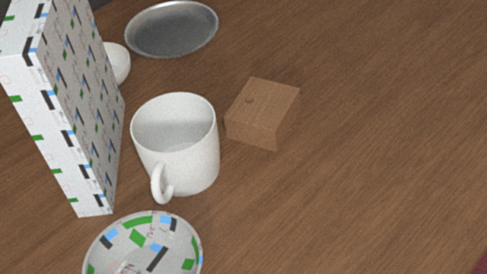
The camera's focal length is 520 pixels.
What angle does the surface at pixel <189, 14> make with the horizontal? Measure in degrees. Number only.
1

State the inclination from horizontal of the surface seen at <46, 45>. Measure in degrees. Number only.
90

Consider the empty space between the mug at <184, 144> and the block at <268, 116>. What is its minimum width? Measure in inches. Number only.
1

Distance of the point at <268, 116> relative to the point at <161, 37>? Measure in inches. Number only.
11

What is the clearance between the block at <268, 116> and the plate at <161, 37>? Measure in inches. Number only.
5

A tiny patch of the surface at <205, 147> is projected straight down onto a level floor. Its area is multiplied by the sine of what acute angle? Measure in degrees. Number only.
1

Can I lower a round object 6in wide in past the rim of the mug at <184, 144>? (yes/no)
No

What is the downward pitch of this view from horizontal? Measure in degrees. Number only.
47

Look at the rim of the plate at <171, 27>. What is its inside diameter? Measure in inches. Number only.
6

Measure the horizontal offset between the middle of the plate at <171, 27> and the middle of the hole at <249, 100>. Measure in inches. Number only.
9

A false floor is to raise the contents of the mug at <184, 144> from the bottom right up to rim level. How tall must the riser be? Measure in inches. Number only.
3

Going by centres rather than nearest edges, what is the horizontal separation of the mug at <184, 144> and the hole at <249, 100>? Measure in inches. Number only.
4

